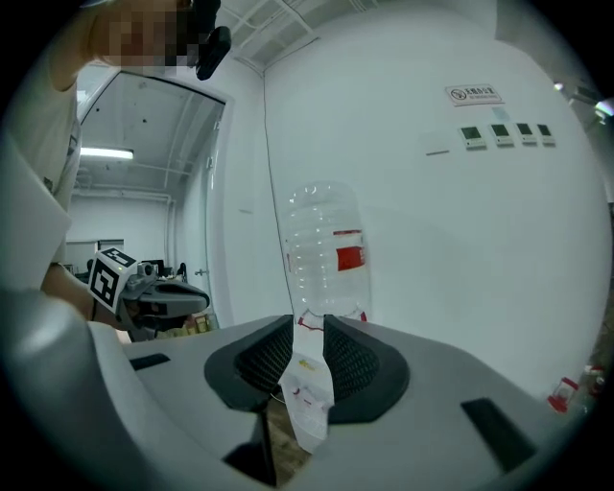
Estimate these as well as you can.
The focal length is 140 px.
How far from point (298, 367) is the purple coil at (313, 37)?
can't see any purple coil
